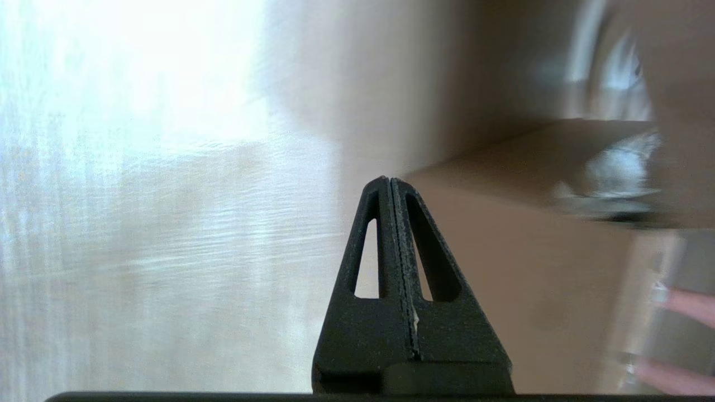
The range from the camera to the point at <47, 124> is 11.5 cm.
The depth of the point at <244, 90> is 16.4 cm.
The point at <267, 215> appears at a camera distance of 18.9 cm.
